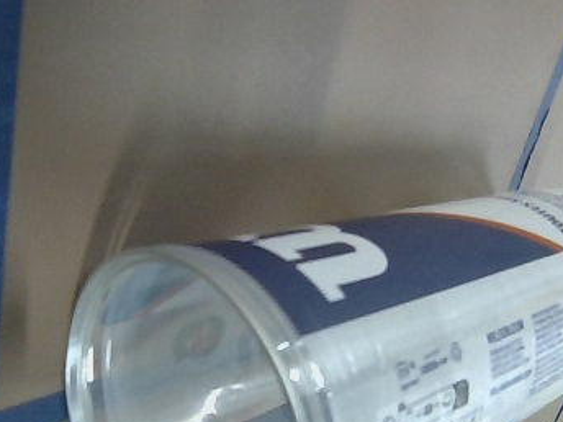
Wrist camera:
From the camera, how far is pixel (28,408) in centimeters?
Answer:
Approx. 16.8 centimeters.
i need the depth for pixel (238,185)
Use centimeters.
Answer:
Approx. 19.3 centimeters.
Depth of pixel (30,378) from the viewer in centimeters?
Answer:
Approx. 16.5 centimeters.
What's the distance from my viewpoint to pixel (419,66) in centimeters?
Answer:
Approx. 23.7 centimeters.
